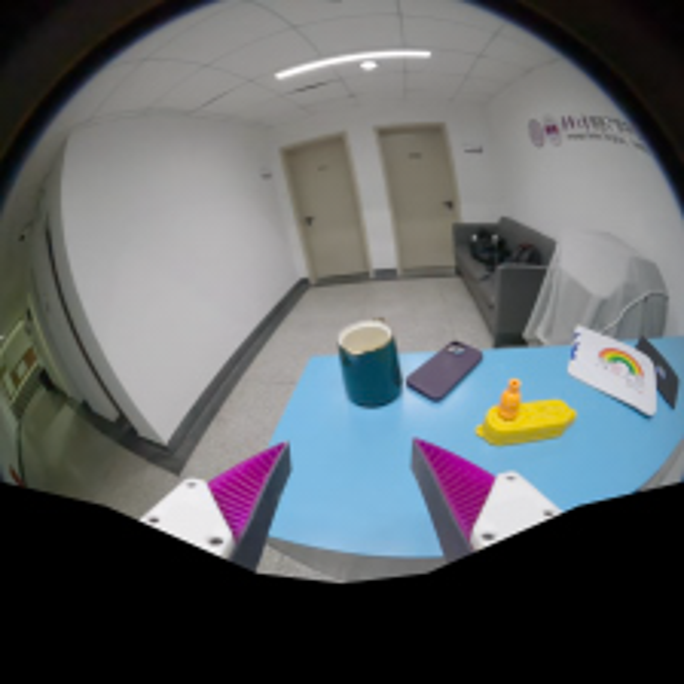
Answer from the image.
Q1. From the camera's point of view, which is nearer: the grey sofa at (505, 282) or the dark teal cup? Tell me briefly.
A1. The dark teal cup is nearer.

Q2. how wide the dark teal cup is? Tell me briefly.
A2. About 8.7 cm.

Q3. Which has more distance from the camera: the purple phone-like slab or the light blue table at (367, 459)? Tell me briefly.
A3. The purple phone-like slab.

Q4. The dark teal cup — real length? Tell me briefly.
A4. Roughly 14.9 cm.

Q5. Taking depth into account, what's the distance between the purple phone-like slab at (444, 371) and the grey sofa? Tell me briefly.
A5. About 141.9 cm, straight-line.

